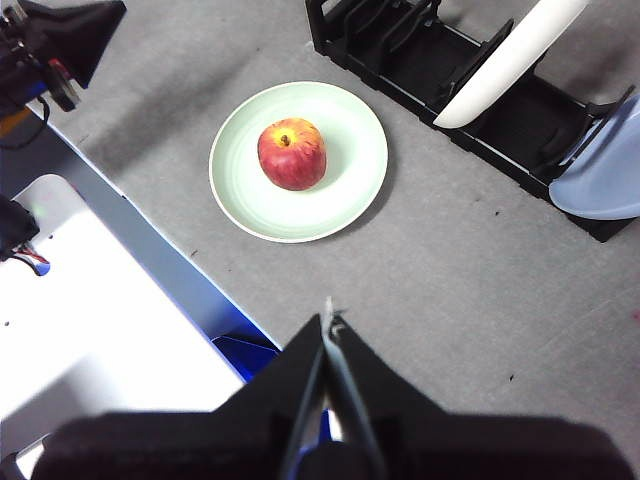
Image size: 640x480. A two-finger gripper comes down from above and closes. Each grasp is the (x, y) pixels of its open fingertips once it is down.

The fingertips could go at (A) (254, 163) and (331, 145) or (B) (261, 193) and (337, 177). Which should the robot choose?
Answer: A

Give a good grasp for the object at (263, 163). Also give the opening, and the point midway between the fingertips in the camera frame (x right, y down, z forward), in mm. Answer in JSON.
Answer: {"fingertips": [[253, 171], [333, 144]], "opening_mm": 90, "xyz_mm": [-37, -86, 481]}

